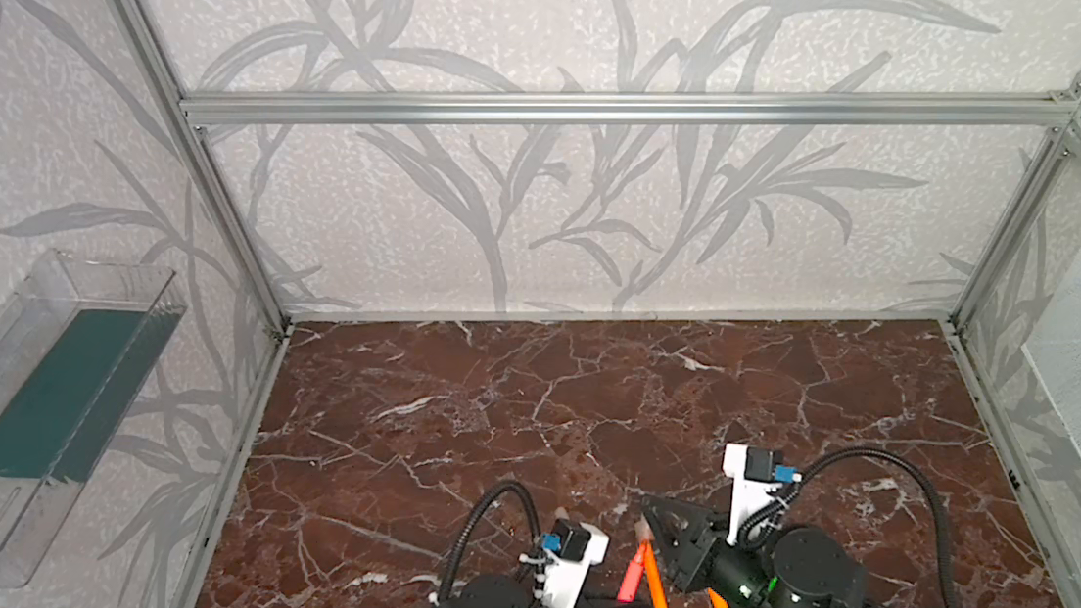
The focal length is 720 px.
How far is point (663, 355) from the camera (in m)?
1.191
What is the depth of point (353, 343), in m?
1.208
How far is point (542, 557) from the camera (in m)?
0.673
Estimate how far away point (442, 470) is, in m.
1.049
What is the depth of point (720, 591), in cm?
65.1
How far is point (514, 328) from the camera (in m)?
1.228
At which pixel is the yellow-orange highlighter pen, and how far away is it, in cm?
(659, 600), 90.7 cm
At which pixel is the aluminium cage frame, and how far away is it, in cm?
(271, 304), 122.6 cm
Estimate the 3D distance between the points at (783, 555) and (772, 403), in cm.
59.0
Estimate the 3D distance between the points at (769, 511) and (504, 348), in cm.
66.6
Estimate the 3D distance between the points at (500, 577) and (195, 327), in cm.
69.7
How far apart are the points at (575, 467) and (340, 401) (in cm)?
38.9
